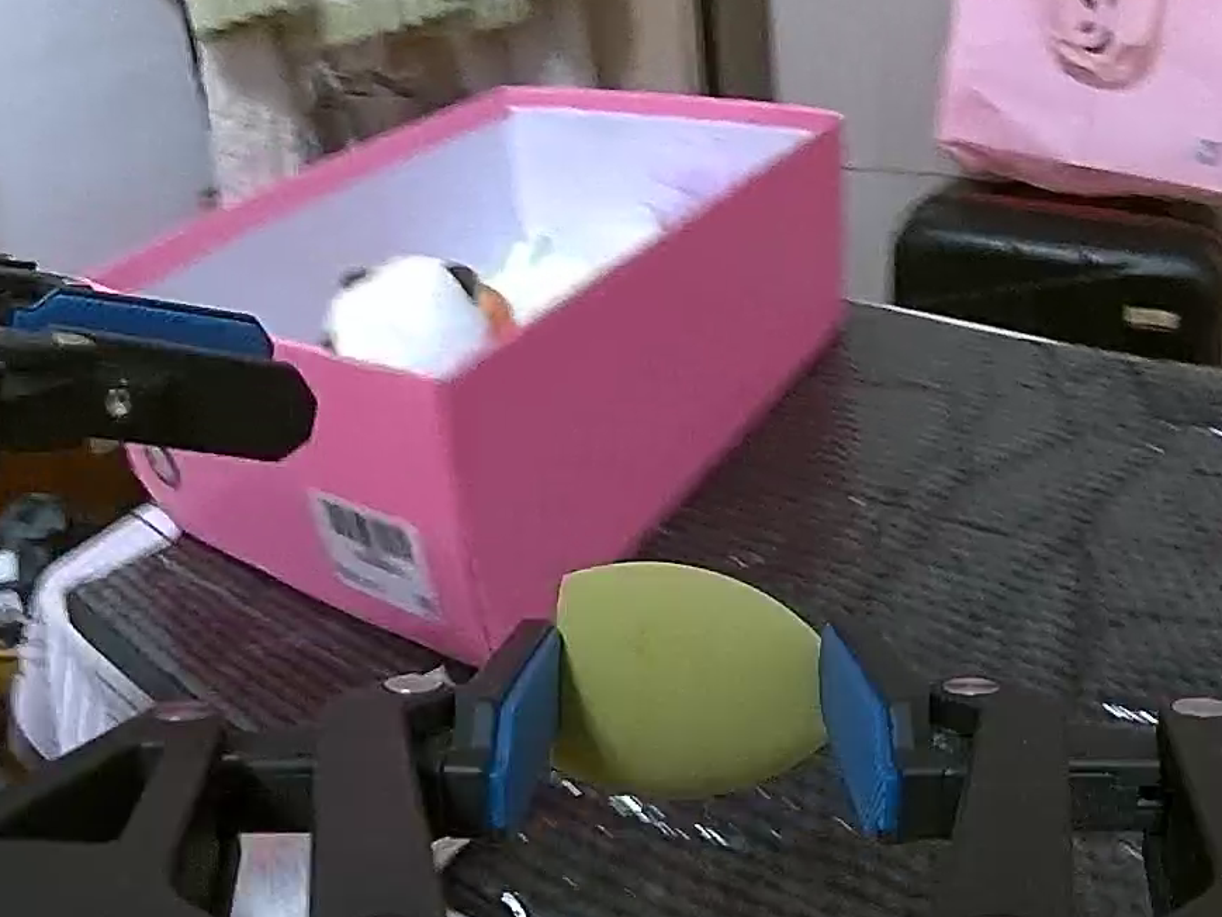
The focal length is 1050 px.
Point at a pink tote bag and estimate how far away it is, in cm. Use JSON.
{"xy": [1097, 58], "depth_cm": 96.1}
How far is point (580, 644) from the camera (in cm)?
14.6
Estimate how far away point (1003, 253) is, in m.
1.003
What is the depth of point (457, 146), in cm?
54.5
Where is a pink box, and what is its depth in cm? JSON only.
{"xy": [433, 509], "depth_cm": 29.5}
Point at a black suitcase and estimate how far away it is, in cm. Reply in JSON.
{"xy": [1097, 274], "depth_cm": 96.3}
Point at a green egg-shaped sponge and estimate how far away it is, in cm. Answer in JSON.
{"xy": [691, 680], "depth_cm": 14.5}
